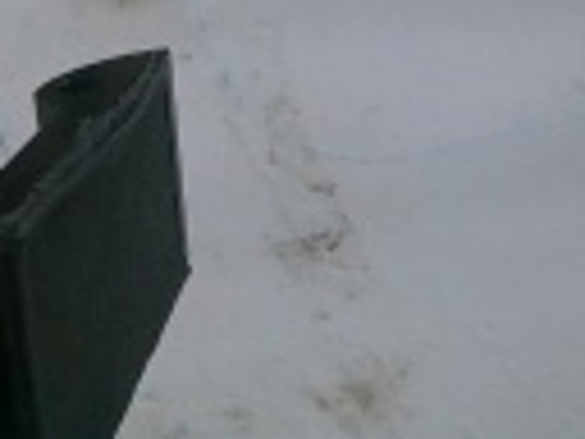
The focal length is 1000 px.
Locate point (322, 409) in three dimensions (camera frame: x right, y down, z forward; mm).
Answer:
(6, 34, 184)

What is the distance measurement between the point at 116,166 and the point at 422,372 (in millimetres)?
117

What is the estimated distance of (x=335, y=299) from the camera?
0.202 meters

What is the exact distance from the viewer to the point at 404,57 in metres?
0.264

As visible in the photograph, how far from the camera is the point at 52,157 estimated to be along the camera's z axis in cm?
8.1

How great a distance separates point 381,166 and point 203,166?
0.041 m

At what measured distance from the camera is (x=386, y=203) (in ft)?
0.731

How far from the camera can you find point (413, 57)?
26.5 cm

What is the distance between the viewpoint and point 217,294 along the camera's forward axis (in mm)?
201

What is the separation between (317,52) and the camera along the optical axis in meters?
0.263

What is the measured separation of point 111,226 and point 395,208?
0.462ft

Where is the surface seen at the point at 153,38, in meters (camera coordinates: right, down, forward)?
(-0.035, -0.047, 0.262)

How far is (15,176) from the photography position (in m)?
0.080

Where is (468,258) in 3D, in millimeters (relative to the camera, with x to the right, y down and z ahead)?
(38, 8, 213)

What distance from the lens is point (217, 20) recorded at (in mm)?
270

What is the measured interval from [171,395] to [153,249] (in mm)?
93

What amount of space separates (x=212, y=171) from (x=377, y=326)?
0.181 ft
